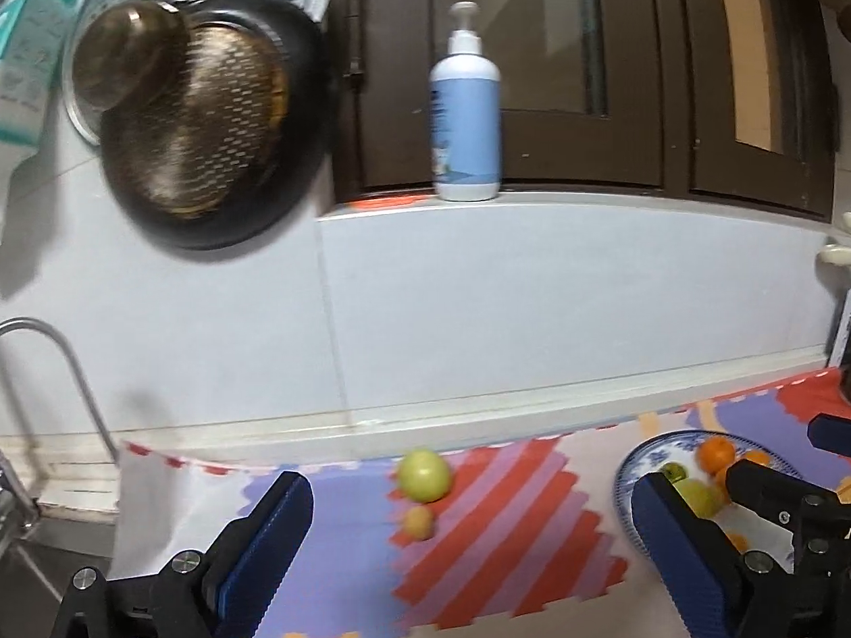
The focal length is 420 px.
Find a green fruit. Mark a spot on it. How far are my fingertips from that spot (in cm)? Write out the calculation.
Where the fingertips would meet: pixel (471, 468), depth ≈ 13.1 cm
Green fruit: pixel (426, 476), depth ≈ 34.6 cm
Forward = object depth - fingertip depth = 34.6 - 13.1 = 21.5 cm
Right of the fingertips ≈ -3.9 cm
Down from the fingertips ≈ 6.4 cm
Straight-line distance = √(forward² + right² + down²) = √(21.5² + (-3.9)² + 6.4²) = 22.8 cm
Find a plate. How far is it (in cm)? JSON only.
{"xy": [651, 455], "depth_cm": 38.4}
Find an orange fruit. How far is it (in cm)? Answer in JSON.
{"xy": [714, 452], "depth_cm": 35.2}
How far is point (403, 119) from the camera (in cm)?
34.2
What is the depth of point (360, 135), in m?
0.343
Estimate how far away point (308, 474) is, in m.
0.378
